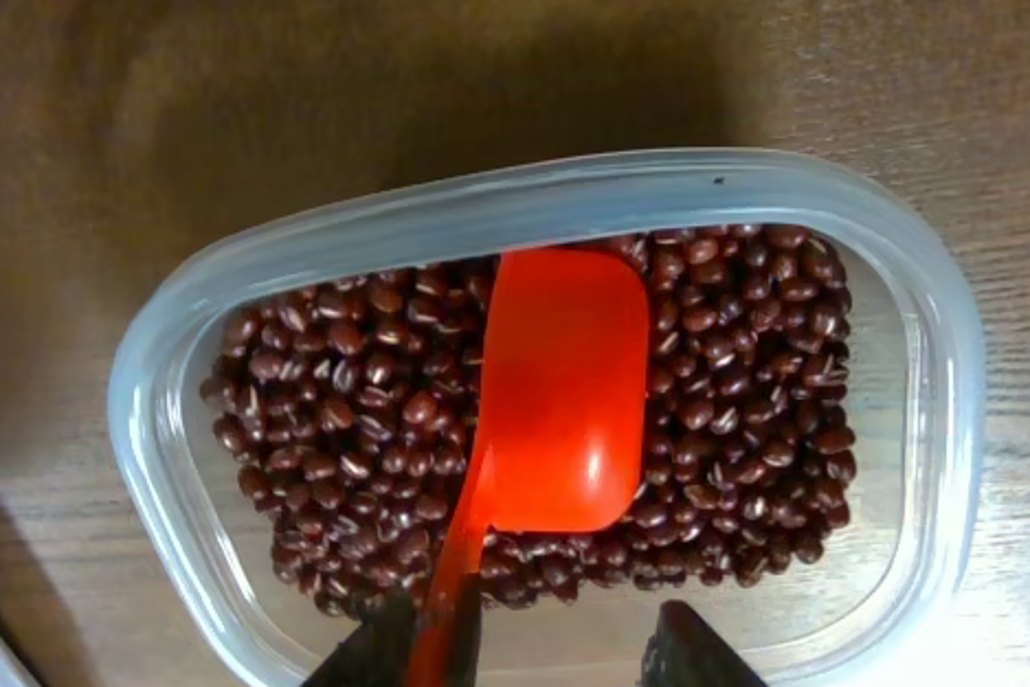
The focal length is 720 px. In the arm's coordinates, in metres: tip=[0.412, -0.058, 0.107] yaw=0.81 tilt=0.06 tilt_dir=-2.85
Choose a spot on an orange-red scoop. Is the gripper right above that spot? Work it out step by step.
Orange-red scoop: at (556, 453)
Spot straight below the gripper: (555, 464)
Gap right in the picture ≈ 0.001 m
Gap up in the picture ≈ 0.002 m
Picture right, in the arm's axes = (cos(yaw), sin(yaw)) = (cos(0.81), sin(0.81)) = (0.689, 0.724)
Picture up, in the arm's axes = (-sin(yaw), cos(yaw)) = (-0.724, 0.689)
Move = gap right * picture right + gap up * picture up = 0.001 * (0.689, 0.724) + 0.002 * (-0.724, 0.689) = (-0.001, 0.002) m
Goal = tip + move = (0.412, -0.058) + (-0.001, 0.002) = (0.411, -0.056) m
Length of the move = sqrt((-0.001)^2 + 0.002^2) = 0.002 m
Lined up (within 0.02 m)? 0.002 < 0.02, so yes
